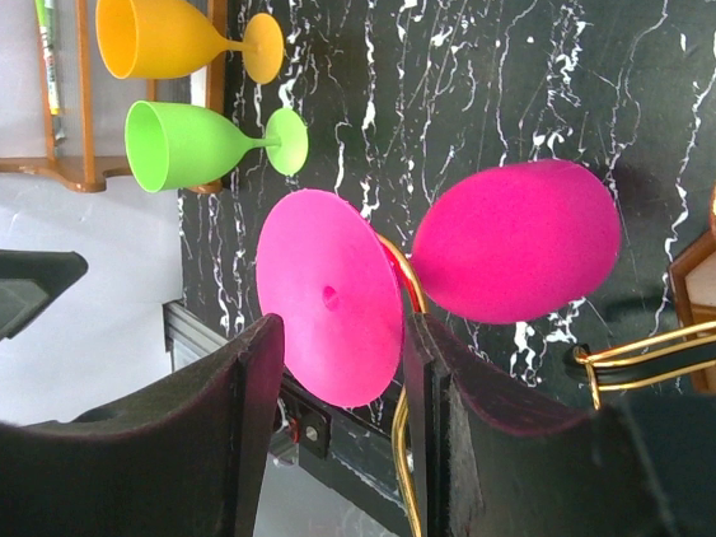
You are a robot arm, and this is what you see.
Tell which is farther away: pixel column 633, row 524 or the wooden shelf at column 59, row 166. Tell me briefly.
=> The wooden shelf at column 59, row 166 is deeper.
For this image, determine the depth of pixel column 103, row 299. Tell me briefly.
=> Its depth is about 31.4 inches.
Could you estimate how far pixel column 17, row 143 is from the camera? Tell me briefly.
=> About 25.4 inches from the camera.
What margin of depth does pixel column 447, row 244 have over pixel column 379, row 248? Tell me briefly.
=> Roughly 2.3 inches.
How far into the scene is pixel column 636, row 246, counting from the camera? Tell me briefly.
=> That's 13.7 inches.
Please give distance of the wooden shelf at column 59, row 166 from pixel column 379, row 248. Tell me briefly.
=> Looks like 25.0 inches.
